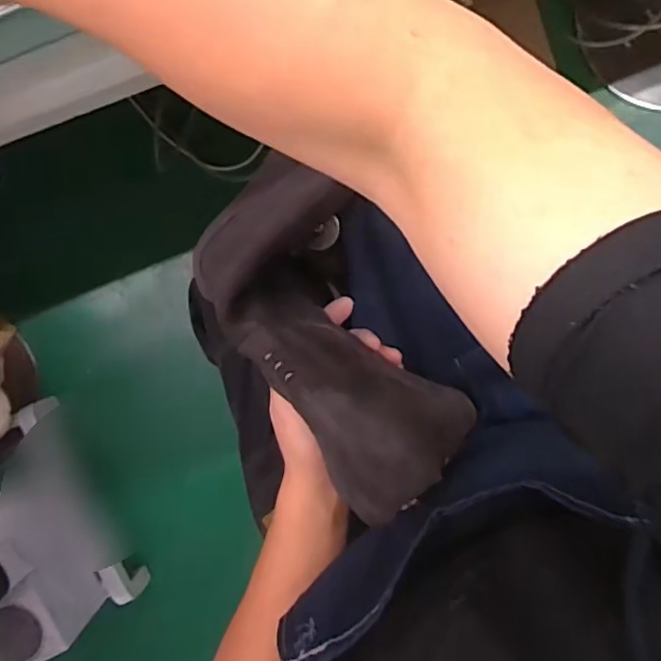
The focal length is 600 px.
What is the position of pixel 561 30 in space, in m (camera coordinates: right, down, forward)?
(0.405, -0.525, 1.054)

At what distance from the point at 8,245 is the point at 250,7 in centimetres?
110.5

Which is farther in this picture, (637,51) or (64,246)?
(64,246)

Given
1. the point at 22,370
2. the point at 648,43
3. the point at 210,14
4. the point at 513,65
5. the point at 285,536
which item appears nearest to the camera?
the point at 513,65

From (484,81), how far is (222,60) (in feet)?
0.332

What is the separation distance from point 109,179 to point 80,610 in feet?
2.658

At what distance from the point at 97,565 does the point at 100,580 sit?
28 millimetres

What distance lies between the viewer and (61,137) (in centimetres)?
113.9

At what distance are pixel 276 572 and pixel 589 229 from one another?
35.5 centimetres

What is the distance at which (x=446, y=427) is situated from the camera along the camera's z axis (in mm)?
402

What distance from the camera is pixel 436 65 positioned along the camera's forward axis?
202 millimetres

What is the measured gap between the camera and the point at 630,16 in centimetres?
103.6

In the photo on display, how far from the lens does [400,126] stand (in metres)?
0.215

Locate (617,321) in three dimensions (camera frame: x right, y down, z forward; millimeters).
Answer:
(81, -3, 171)

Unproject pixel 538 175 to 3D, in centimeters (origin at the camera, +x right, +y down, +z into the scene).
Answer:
(6.4, -4.8, 18.5)

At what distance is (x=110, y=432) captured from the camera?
46.32 inches

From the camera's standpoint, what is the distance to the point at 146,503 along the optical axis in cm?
118.4

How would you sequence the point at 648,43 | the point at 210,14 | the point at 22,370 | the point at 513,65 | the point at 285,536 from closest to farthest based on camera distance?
the point at 513,65
the point at 210,14
the point at 285,536
the point at 648,43
the point at 22,370

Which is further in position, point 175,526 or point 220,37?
point 175,526

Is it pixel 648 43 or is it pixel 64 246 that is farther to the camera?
pixel 64 246

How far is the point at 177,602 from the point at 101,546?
0.581ft

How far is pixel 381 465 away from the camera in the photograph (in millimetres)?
338

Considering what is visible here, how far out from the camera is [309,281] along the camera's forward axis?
0.645 m
